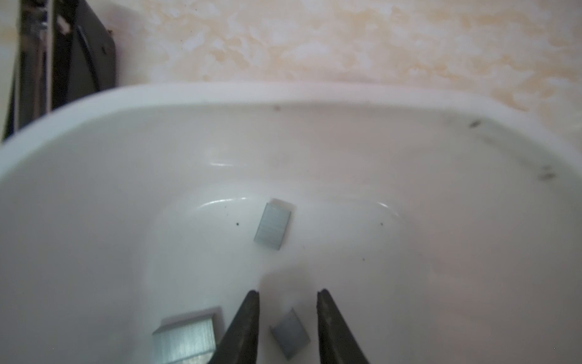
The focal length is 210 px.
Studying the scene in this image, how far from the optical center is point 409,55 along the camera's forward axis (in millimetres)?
134

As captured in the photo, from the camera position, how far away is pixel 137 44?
0.12 meters

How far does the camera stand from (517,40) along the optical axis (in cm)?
14.3

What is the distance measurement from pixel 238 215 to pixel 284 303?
1.77 inches

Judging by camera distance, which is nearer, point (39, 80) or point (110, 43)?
point (39, 80)

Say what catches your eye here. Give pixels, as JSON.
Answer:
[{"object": "white tray", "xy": [281, 90]}]

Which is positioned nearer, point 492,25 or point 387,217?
point 387,217

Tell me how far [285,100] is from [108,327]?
10.0 cm

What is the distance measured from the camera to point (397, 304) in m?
0.10

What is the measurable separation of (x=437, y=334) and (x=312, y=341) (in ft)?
0.20

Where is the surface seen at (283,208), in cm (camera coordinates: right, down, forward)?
(-0.4, 1.2, 10.7)

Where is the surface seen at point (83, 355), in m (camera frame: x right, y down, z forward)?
(-0.068, 0.054, 0.068)

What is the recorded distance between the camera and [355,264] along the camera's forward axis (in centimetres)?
10.6

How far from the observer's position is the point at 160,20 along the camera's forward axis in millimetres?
124

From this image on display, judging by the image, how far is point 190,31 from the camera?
125 mm

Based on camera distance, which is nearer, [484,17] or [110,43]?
[110,43]

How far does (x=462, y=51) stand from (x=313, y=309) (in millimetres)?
173

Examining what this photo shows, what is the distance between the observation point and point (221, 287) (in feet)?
0.32
